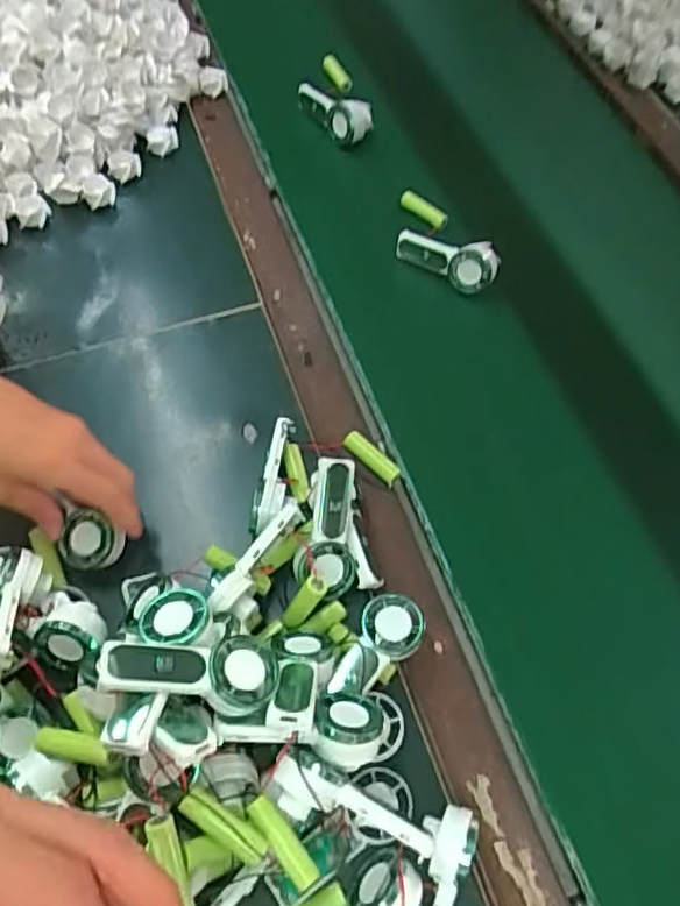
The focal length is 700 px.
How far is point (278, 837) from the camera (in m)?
0.364
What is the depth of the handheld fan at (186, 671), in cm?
37.6
